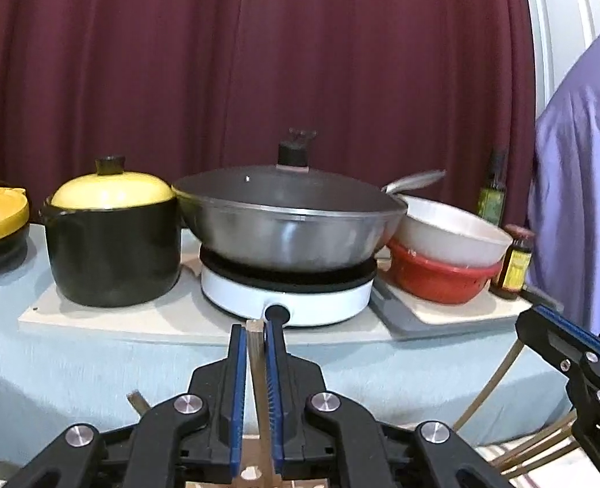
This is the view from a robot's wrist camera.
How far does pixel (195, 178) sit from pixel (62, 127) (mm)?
around 518 mm
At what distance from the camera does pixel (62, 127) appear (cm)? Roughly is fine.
around 68 cm
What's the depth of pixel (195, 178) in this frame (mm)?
around 456 mm
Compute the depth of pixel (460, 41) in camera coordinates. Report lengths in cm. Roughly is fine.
around 78 cm
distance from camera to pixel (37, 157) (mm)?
around 663 mm
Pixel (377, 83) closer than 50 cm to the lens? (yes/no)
no
